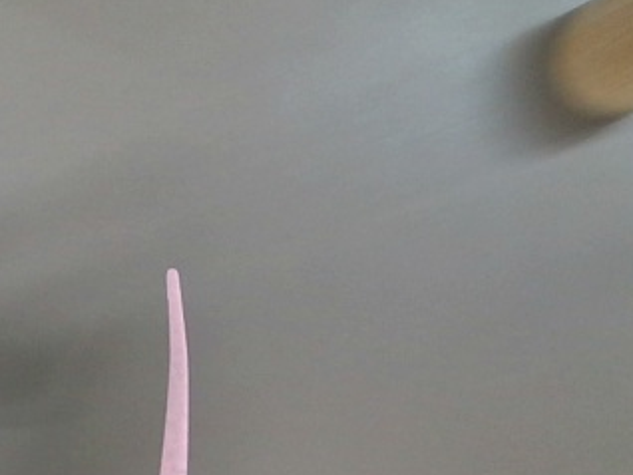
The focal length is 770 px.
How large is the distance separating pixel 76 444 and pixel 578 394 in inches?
14.52

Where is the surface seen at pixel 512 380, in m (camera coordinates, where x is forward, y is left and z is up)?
(0.571, -0.139, -0.104)

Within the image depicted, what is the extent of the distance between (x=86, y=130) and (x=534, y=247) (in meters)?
0.327

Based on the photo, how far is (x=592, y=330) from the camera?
574 millimetres

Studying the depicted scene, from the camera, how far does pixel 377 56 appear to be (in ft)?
1.816

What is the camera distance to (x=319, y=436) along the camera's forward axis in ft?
1.846

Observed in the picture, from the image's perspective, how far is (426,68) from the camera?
21.91 inches

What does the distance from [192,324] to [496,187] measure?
0.236 m

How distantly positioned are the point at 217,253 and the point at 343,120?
0.420ft

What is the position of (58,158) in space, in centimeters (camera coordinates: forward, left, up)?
(54.0, 18.5, 5.7)

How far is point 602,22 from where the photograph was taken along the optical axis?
0.523 metres

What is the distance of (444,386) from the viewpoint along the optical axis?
22.36 inches

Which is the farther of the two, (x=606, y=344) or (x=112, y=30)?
(x=606, y=344)

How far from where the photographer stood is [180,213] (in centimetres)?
54.8

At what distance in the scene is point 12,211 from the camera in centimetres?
53.9

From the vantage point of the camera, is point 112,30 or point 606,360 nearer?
point 112,30

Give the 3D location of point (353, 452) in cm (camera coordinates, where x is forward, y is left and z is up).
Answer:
(56.5, -2.6, -15.9)

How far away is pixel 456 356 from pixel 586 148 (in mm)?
170

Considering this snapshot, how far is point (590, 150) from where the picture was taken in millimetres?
568

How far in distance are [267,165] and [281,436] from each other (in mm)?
197
